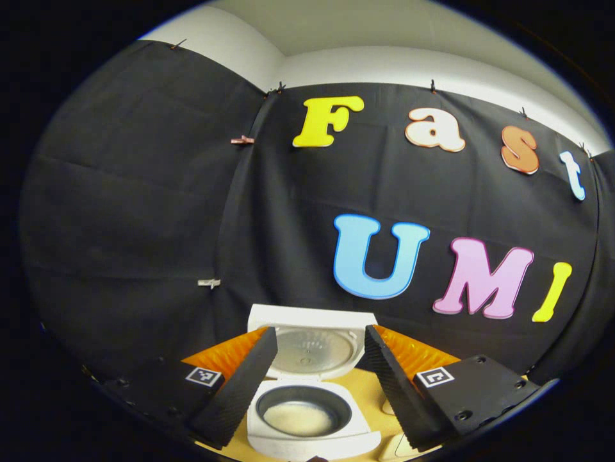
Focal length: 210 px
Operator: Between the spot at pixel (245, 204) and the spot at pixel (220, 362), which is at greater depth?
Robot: The farther one is the spot at pixel (245, 204).
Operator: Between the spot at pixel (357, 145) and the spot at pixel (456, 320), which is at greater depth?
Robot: The farther one is the spot at pixel (357, 145).
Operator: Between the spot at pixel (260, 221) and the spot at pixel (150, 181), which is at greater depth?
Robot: The farther one is the spot at pixel (260, 221).
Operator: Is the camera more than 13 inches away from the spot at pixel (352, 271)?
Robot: Yes
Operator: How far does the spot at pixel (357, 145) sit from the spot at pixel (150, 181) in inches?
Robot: Around 31.7 inches.
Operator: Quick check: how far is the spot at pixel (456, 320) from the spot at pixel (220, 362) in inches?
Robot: ~29.0 inches
